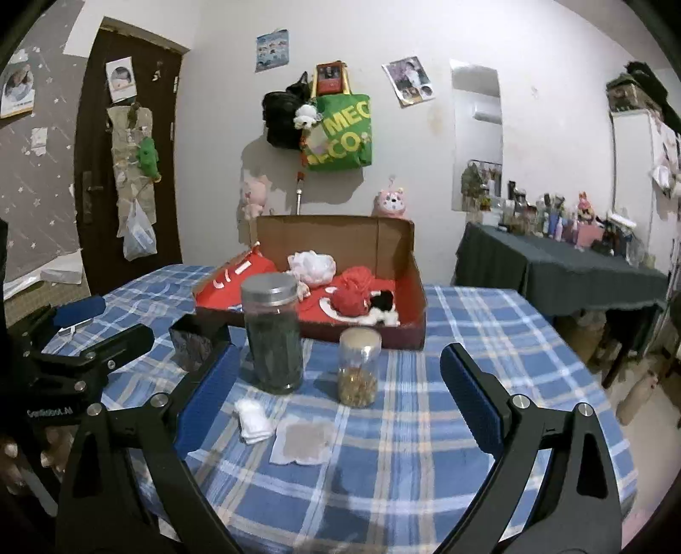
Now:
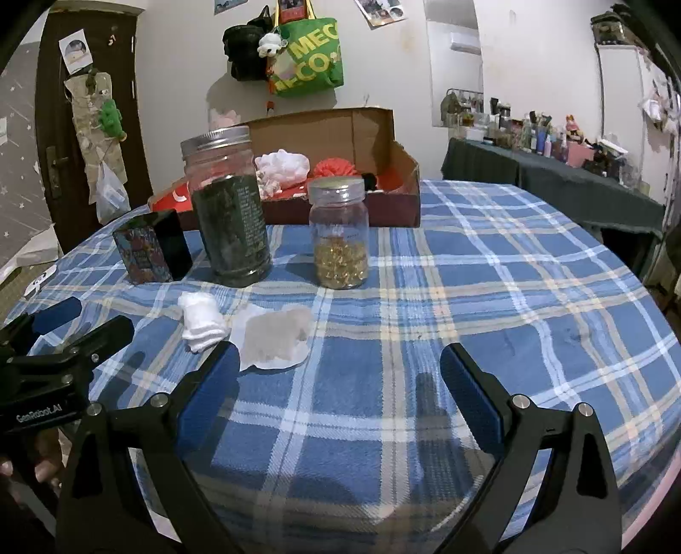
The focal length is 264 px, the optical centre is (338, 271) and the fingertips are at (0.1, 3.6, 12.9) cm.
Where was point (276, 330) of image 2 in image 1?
[309, 437]
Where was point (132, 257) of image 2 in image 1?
[186, 351]
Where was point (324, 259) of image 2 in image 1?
[345, 385]
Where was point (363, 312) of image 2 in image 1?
[369, 428]
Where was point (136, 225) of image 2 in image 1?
[193, 329]
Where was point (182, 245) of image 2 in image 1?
[228, 342]
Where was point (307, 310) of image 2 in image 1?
[330, 424]
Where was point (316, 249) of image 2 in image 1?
[340, 376]
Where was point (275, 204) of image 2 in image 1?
[309, 324]
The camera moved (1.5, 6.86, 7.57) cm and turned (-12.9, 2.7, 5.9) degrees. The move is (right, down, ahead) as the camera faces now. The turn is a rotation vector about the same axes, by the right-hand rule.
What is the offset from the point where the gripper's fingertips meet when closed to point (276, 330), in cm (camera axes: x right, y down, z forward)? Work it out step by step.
Match in image 1: (309, 437)
Lens distortion: noticeable, but triangulation still works here
Corrected for the turn = (309, 437) rotated by (12.9, -2.7, -5.9) degrees = (313, 366)
Parallax in x = 313 - 276 = 37 px
Pixels from centre = 313 - 338 = -25 px
Depth = (focal length * move right - pixels from centre * move ahead) / parallax = (264 * 1.5 - (-25) * 7.57) / 37 = (396 - (-189.25)) / 37 = 585.25 / 37 = 15.8 cm
Right of the camera ~ -3.8 cm
Down from the camera ~ 3.7 cm
Offset = (right, down, depth) - fingertips = (-3.8, 3.7, 15.8) - (0.1, 3.6, 12.9) = (-3.9, 0.1, 2.9) cm
Between the fingers? no
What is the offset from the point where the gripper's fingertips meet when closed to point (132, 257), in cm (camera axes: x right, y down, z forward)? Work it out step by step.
Match in image 1: (186, 351)
Lens distortion: too large to triangulate
Depth by eye ~ 20.4 cm
Right of the camera ~ -20.6 cm
Down from the camera ~ -1.4 cm
Offset = (right, down, depth) - fingertips = (-20.6, -1.4, 20.4) - (0.1, 3.6, 12.9) = (-20.7, -5.0, 7.5) cm
Between the fingers? no
